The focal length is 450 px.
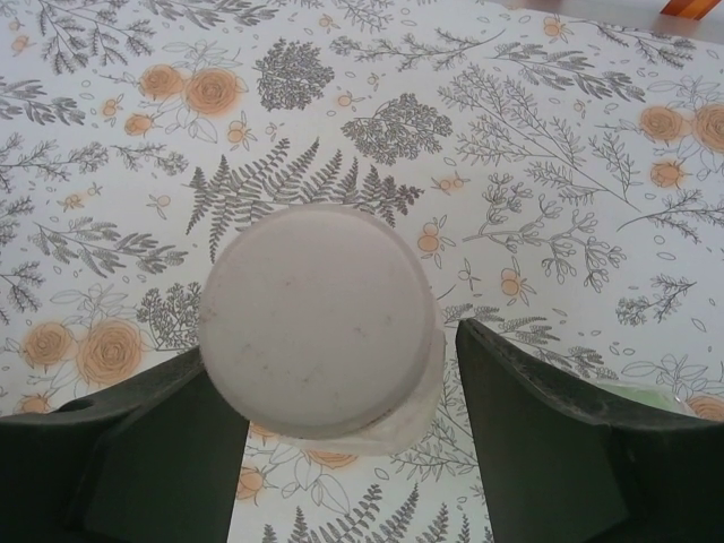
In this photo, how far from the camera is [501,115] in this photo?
1.023 feet

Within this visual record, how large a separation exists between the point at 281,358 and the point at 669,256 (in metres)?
0.30

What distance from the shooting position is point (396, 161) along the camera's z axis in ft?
1.00

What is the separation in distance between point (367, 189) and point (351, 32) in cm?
13.2

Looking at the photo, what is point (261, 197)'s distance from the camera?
0.30 metres

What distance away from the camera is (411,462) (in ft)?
0.83

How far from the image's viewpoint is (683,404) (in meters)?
0.26

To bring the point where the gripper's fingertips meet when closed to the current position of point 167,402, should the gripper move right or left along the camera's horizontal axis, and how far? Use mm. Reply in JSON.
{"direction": "left", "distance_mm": 33}

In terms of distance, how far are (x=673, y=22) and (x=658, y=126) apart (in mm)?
110

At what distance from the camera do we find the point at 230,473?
115 millimetres

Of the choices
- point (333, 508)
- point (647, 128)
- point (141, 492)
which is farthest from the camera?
point (647, 128)

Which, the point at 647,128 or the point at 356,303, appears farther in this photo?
the point at 647,128

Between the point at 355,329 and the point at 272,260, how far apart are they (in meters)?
0.02

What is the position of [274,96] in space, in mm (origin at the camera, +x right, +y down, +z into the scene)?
(-65, -126, 322)

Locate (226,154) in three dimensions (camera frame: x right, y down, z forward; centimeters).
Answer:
(-9.6, -8.1, 31.0)

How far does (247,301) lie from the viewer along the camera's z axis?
7.3cm

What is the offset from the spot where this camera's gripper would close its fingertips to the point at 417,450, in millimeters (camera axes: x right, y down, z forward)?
(33, 85, 105)

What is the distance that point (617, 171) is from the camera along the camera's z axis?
0.977 ft

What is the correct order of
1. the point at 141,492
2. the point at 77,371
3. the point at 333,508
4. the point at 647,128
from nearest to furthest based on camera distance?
the point at 141,492
the point at 333,508
the point at 77,371
the point at 647,128

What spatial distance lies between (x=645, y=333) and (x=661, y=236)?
0.214 ft

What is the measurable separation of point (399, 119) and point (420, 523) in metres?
0.26

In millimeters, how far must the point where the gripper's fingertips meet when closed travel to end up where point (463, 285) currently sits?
145

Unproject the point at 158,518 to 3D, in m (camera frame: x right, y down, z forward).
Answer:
(-0.036, 0.043, 0.076)

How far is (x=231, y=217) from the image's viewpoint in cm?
29.7

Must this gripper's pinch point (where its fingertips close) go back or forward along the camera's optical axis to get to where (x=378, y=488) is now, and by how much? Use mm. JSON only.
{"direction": "forward", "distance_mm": 100}

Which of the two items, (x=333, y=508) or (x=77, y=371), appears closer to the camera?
(x=333, y=508)

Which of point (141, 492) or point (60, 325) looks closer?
point (141, 492)
